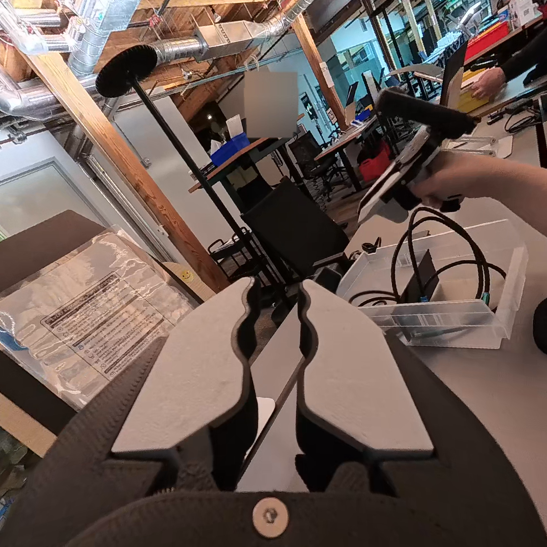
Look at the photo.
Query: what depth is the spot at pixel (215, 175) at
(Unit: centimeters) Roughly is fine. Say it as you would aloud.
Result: two hundred sixty-six centimetres
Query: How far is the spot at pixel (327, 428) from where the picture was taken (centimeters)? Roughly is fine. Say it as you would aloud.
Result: six centimetres
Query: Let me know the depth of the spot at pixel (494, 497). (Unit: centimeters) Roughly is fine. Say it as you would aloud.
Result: five centimetres
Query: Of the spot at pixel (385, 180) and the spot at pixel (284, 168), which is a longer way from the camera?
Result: the spot at pixel (284, 168)
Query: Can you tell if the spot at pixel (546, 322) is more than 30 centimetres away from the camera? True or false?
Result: true
